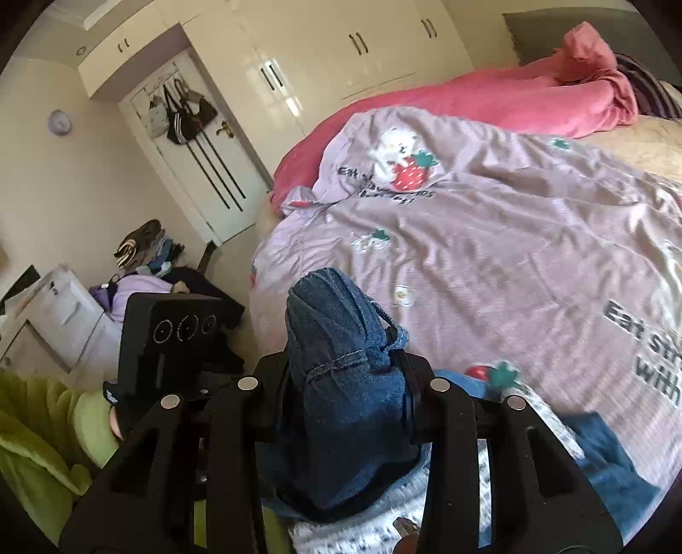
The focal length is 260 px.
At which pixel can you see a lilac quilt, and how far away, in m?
(490, 239), 0.281 m

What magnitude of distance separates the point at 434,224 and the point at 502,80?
96.7cm

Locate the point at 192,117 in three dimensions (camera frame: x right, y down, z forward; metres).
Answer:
(-1.404, -1.463, 1.882)

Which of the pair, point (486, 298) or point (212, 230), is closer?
point (486, 298)

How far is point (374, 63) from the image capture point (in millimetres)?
1653

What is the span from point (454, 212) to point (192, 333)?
0.36 metres

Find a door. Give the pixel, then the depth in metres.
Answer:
(205,166), 2.206 metres

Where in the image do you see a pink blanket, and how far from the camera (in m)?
(490, 98), 0.479 m

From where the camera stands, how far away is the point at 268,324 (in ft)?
1.25

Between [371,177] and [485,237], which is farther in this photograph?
[371,177]

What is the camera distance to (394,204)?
444 millimetres

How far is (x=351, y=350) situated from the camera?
0.301 feet

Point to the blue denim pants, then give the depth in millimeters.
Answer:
[341,384], 84 millimeters

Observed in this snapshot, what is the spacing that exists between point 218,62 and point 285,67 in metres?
0.54

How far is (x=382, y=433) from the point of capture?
0.08m

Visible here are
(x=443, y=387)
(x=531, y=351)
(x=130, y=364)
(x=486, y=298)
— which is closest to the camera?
(x=443, y=387)

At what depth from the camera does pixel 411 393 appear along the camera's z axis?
3.04 inches

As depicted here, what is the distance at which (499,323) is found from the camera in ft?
0.68

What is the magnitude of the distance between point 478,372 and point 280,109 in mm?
2121

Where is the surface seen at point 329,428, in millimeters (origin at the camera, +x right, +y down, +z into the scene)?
(-4, 53, 78)

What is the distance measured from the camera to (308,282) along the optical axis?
0.360 ft
